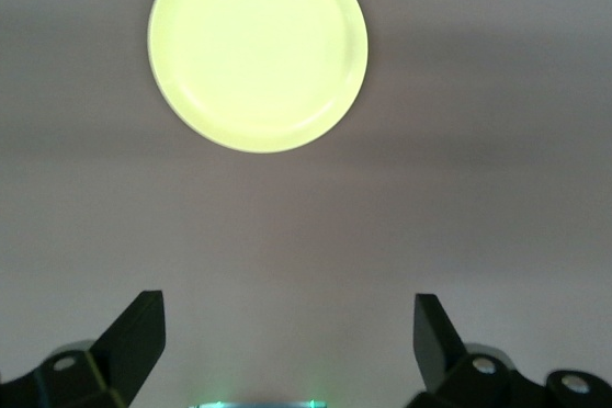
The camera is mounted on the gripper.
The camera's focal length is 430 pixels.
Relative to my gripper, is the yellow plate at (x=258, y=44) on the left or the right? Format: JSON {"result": "left"}
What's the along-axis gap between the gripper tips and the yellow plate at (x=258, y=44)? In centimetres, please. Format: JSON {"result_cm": 22.6}
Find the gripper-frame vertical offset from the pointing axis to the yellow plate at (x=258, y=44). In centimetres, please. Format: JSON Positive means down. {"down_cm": -12.7}
